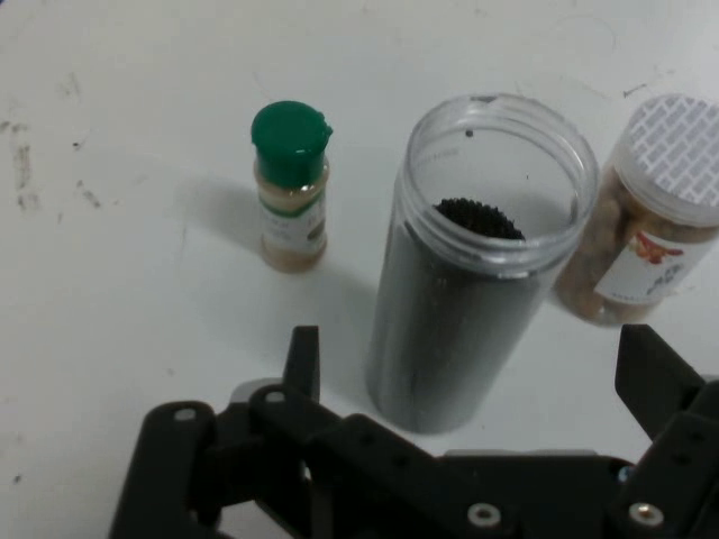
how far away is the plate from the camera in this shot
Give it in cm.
I can't tell, because I don't see any plate.
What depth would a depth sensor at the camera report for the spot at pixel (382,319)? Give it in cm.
In this image, the depth of the spot at pixel (382,319) is roughly 28.6 centimetres.
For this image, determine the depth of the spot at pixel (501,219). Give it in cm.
The depth at the spot at pixel (501,219) is 23.6 centimetres.
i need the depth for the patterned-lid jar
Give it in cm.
Along the camera's viewing axis, the patterned-lid jar is 30.6 centimetres out.
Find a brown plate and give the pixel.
This image doesn't seem to have a brown plate in it.
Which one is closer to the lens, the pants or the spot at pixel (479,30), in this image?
I can't tell, because I don't see any pants.
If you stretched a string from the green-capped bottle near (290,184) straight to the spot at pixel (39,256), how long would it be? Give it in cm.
The 3D distance between the green-capped bottle near (290,184) and the spot at pixel (39,256) comes to 16.5 centimetres.
